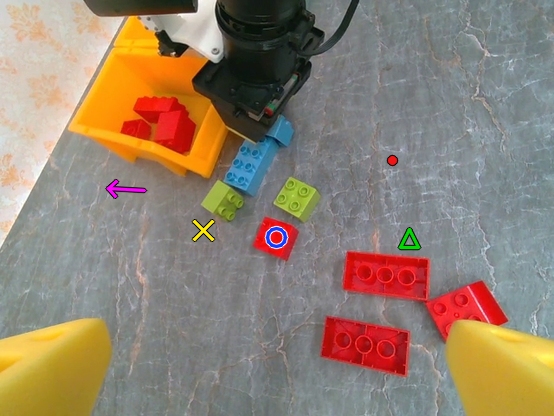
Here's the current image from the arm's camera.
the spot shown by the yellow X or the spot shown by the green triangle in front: The spot shown by the green triangle
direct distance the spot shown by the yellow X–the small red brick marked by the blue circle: 4 in
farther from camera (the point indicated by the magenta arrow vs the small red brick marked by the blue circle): The point indicated by the magenta arrow
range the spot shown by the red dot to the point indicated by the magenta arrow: 14 in
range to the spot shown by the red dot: 13 in
